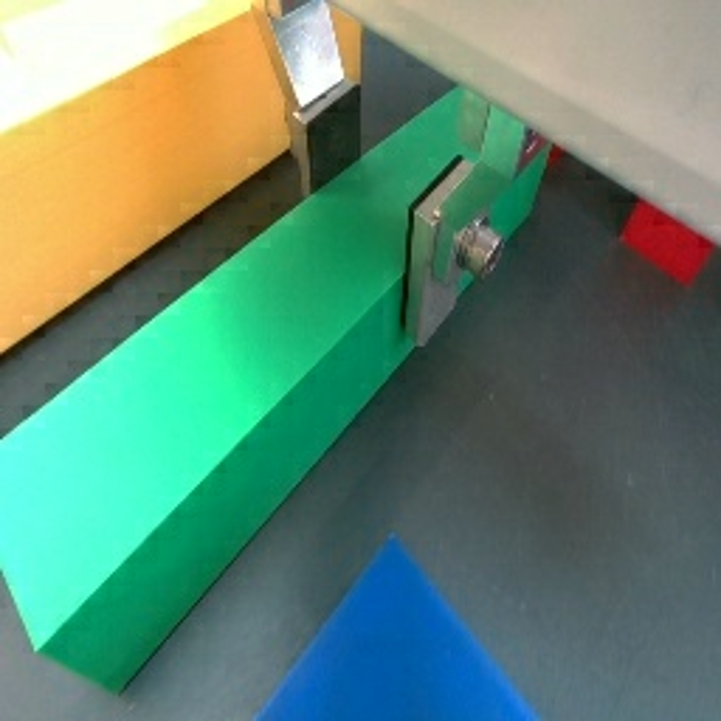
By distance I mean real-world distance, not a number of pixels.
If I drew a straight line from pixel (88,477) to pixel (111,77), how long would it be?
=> 9.2cm
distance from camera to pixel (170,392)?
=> 11.1cm
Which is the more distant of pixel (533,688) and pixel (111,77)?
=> pixel (111,77)
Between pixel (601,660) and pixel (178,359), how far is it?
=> 12.6cm
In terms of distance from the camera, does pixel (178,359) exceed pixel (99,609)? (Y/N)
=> Y
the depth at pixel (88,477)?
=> 9.9cm
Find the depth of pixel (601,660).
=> 11.4cm
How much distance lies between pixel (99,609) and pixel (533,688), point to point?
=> 10.3cm
